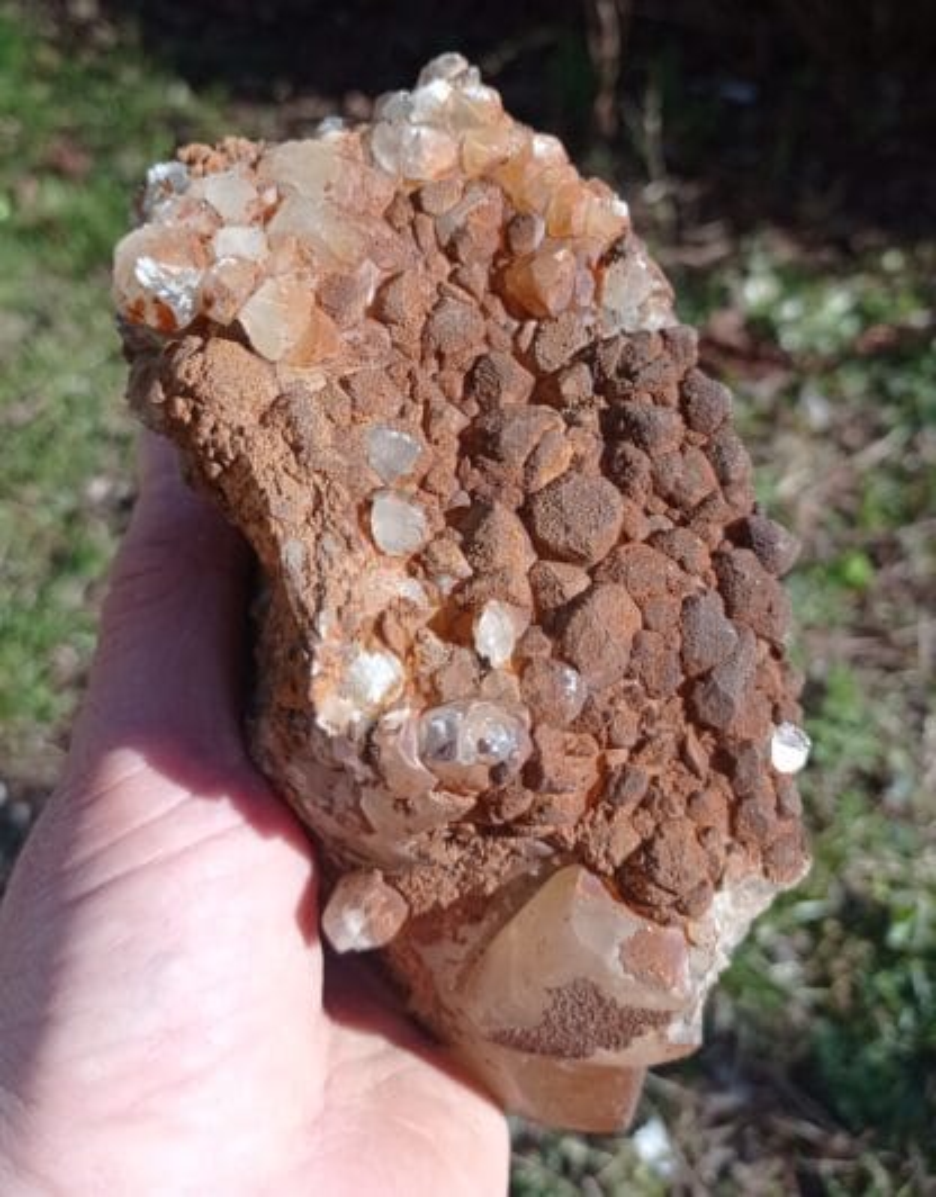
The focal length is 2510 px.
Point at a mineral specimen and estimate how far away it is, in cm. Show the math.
Location: (484, 577)
Edge pixels: (331, 127), (628, 1108)
Apparent size = sqrt((628 - 331)^2 + (1108 - 127)^2) = 1025 px
True size: about 15.5 cm
Distance = focal length * true size / apparent size = 2510 * 15.5 / 1025 = 38.0 cm
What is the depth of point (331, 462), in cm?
36.9
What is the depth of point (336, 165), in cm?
38.8
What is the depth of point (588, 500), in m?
0.374
